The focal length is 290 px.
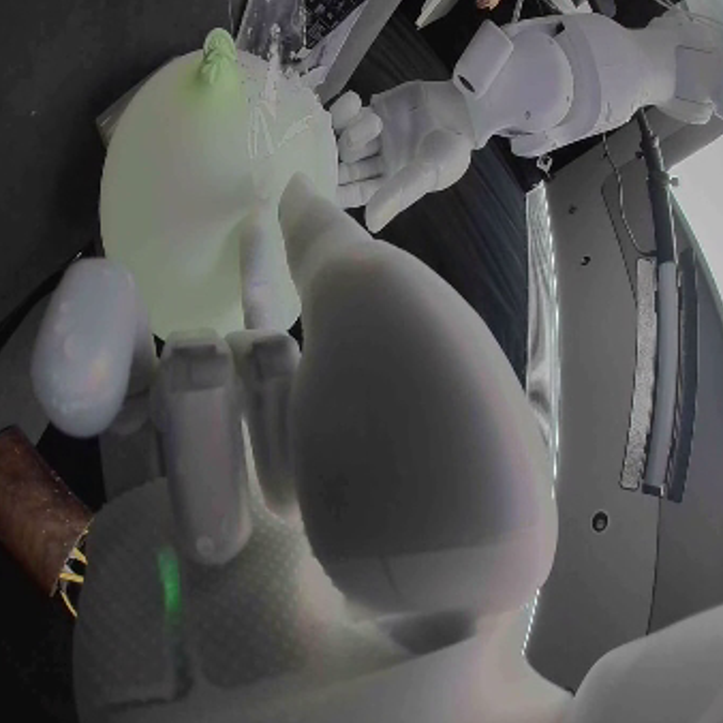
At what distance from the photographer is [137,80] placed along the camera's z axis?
0.098 m

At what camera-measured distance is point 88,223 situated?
0.437 ft

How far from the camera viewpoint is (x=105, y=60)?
0.071 metres

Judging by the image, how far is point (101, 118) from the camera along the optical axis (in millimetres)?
88

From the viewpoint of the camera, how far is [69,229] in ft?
0.389

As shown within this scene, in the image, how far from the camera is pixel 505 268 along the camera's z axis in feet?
4.818

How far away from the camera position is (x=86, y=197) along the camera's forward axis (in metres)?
0.118

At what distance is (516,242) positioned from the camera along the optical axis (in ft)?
5.312

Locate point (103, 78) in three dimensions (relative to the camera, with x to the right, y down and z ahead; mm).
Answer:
(-132, -113, 77)

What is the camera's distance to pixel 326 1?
0.592 ft

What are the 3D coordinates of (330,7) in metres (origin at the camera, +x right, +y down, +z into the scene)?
(-0.021, -0.278, 0.193)
